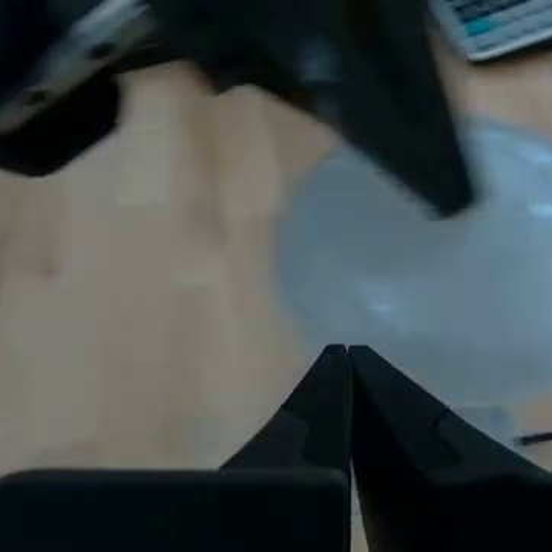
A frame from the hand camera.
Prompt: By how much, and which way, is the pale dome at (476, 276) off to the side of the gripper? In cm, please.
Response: The side offset from the fingertips to the pale dome at (476, 276) works out to 9.9 cm to the right.

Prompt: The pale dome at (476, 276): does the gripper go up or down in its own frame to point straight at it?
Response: In the tool frame, the vertical direction toward the pale dome at (476, 276) is down.

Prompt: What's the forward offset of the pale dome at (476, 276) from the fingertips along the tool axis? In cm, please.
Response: The approach depth from the fingertips to the pale dome at (476, 276) is about 19.6 cm.

